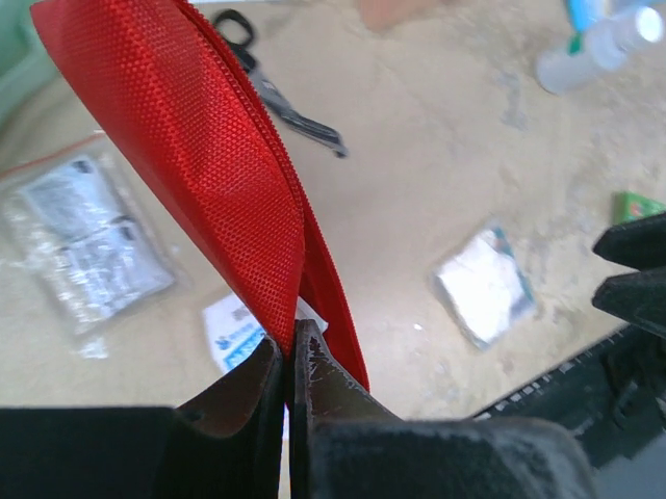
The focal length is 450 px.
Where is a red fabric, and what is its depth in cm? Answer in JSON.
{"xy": [150, 68], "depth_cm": 8.4}
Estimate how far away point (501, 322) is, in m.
0.407
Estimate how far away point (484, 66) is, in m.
0.427
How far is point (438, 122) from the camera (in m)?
0.406
